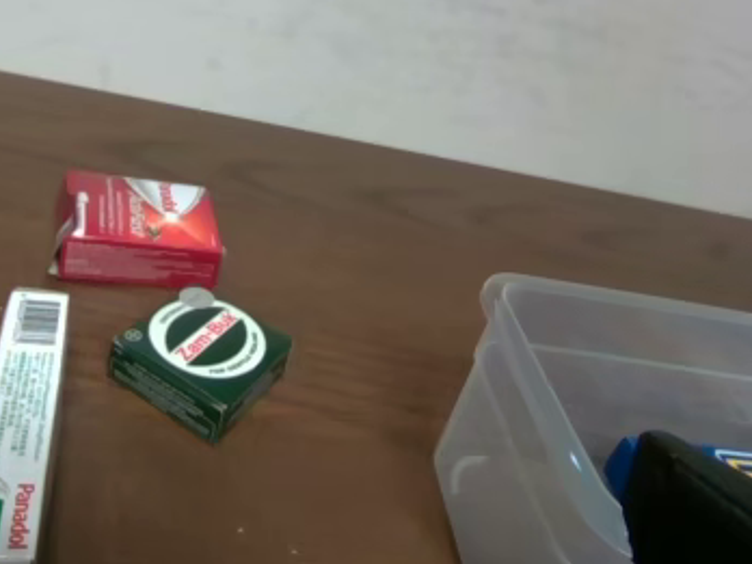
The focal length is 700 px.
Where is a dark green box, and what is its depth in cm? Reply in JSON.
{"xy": [199, 359], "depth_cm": 31.9}
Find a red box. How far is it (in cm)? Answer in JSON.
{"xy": [137, 225], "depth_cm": 38.5}
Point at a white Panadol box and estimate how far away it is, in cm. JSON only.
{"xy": [14, 448], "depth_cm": 22.6}
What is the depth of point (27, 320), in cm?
27.8
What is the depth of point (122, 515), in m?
0.27
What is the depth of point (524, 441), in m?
0.25
